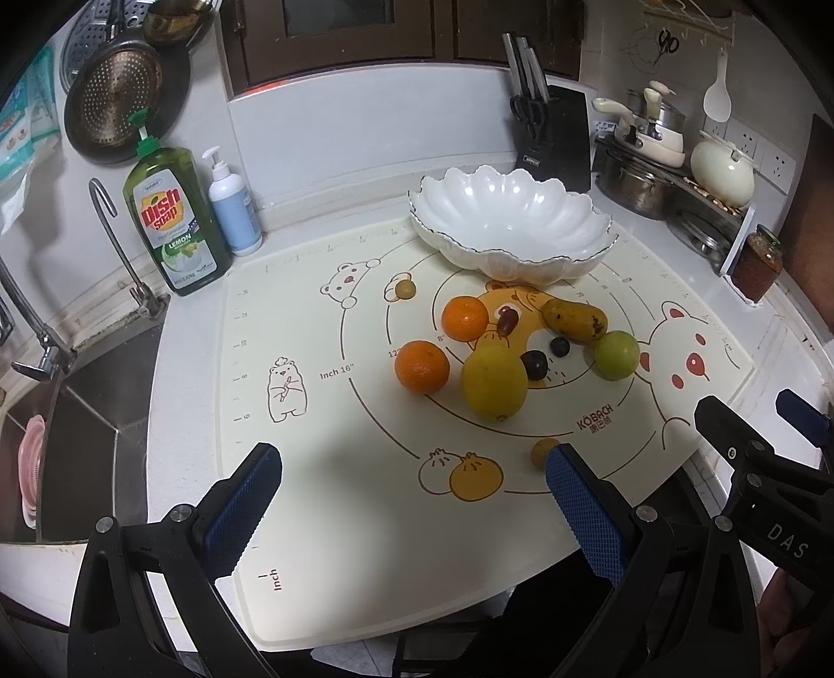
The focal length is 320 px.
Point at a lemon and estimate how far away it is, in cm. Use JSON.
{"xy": [493, 375], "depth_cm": 23.9}
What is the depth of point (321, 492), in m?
0.234
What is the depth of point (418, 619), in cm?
17.0
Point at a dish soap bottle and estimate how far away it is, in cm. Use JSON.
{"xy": [169, 208], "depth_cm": 30.1}
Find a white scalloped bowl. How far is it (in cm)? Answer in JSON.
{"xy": [511, 227], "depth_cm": 45.4}
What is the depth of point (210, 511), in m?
0.066
